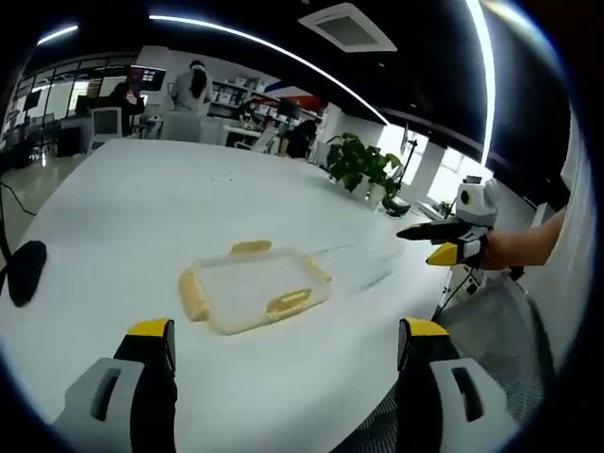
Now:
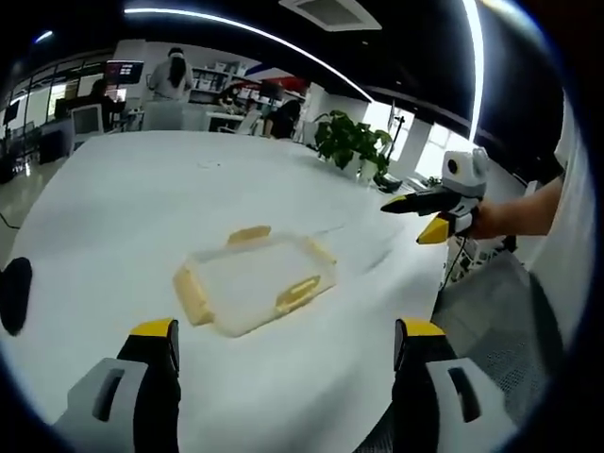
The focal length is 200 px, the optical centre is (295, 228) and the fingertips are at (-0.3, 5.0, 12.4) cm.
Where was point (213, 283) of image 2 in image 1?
[213, 286]
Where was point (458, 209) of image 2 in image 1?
[467, 236]
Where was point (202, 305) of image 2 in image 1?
[201, 304]
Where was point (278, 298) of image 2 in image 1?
[269, 305]
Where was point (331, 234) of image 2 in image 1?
[331, 253]
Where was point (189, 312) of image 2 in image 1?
[188, 309]
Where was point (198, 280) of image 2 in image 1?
[200, 283]
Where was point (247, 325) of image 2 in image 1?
[240, 326]
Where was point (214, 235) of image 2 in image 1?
[219, 244]
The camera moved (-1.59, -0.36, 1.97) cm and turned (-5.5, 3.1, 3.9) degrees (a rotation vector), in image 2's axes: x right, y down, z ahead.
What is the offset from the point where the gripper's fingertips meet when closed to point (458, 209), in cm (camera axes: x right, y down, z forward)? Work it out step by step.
In image 1: (467, 236)
Lens distortion: too large to triangulate
Estimated depth ≈ 21.3 cm
Right of the camera ≈ 23.1 cm
Down from the camera ≈ -2.7 cm
From the fingertips = (right, down, depth) - fingertips = (23.1, -2.7, 21.3) - (-0.3, 5.0, 12.4) = (23.4, -7.7, 8.9) cm
Is that point where the fingertips would close? no
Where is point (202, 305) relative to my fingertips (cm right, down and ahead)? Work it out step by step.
In image 1: (201, 304)
Lens distortion: too large to triangulate
Estimated depth ≈ 16.1 cm
Right of the camera ≈ -8.7 cm
Down from the camera ≈ 7.1 cm
From the fingertips = (right, down, depth) - fingertips = (-8.7, 7.1, 16.1) - (-0.3, 5.0, 12.4) = (-8.4, 2.1, 3.7) cm
Is that point where the fingertips would close? no
